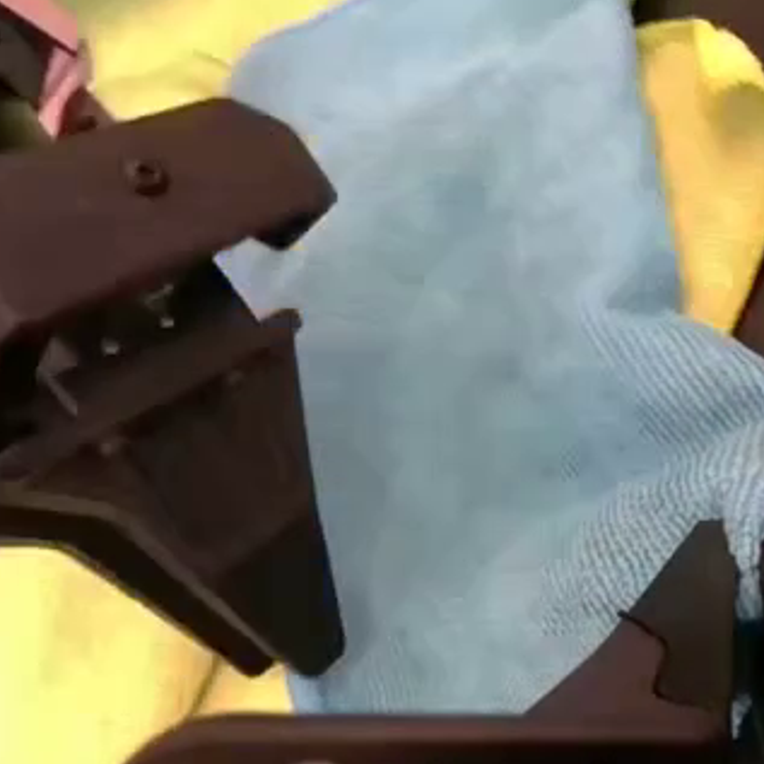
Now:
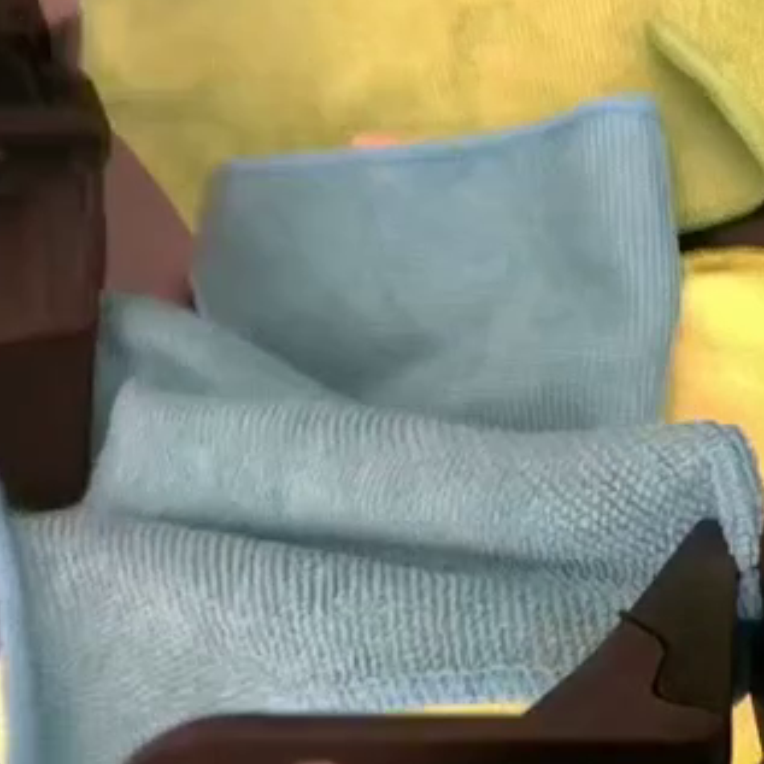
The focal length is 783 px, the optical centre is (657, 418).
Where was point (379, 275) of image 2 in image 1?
[314, 116]
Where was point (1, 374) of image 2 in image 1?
moved
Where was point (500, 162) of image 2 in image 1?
[412, 19]
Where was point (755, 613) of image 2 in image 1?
on the gripper
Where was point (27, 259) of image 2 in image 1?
moved
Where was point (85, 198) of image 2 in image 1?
moved
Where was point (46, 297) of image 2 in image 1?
moved
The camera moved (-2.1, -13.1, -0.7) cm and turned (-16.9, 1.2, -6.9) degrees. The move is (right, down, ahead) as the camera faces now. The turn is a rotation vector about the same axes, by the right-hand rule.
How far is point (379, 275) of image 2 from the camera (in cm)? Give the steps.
Match in image 1: (314, 116)
Lens distortion: small
Corrected for the turn = (314, 116) rotated by (16.9, -1.2, 6.9) degrees = (288, -251)
Shift in y = -251 - 275 = -526 px
Pixels from centre = -251 - 418 = -669 px
Depth = (focal length * move down - pixels from centre * move ahead) / shift = (783 * (-13.1) - (-669) * (-0.7)) / (-526) = (-10257.3 - 468.3) / (-526) = -10725.6 / (-526) = 20.4 cm
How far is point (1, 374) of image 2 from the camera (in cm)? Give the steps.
Match in image 1: it moved, so can't triangulate
Estimated depth: about 15.7 cm
